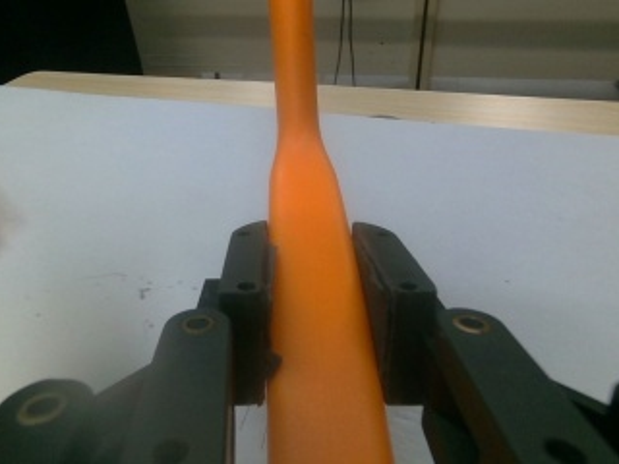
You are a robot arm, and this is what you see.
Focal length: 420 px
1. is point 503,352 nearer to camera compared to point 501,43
Yes
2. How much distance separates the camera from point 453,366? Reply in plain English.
I'd estimate 2.6 inches.
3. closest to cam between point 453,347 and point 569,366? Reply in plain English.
Point 453,347 is nearer the lens.
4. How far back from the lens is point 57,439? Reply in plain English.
Somewhere near 1.9 inches.
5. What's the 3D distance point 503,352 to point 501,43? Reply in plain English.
Roughly 57.0 inches in a straight line.
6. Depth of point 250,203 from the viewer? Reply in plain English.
I'd estimate 11.1 inches.
